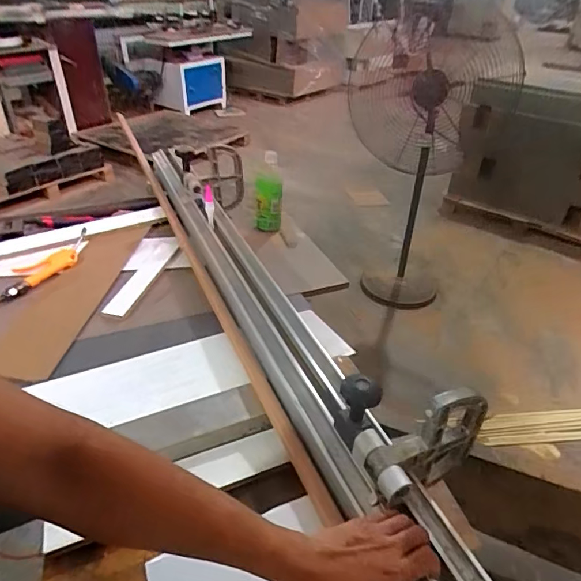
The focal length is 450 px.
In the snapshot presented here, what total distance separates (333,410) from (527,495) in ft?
2.72

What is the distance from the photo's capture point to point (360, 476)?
0.53m

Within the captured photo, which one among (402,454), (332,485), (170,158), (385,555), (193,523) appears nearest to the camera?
(193,523)

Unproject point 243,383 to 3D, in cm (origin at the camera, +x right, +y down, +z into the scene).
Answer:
(-7.6, 15.1, 72.5)

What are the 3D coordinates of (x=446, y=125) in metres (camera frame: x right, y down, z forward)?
(0.644, -0.677, 1.858)

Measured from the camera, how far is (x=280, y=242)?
1164 mm

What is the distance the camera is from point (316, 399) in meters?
0.62

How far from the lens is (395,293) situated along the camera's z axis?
224.6 cm

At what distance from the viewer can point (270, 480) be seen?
0.61 m

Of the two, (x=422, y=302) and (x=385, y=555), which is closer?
(x=385, y=555)

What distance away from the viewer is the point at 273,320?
2.451ft

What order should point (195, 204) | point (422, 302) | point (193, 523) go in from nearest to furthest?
point (193, 523)
point (195, 204)
point (422, 302)

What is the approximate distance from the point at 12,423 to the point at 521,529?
1.33 metres

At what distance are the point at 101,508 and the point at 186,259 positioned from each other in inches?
29.15

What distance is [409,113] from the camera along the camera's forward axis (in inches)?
72.94

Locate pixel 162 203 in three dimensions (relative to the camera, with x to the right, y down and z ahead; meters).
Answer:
(-0.343, -0.231, 1.201)

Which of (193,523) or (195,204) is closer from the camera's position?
(193,523)

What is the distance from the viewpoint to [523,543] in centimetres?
121.8

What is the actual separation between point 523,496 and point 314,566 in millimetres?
962

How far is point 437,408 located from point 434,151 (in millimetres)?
1779

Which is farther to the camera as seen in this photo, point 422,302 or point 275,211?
point 422,302

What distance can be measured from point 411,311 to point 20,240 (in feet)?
5.48

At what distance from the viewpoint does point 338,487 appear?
1.792 ft
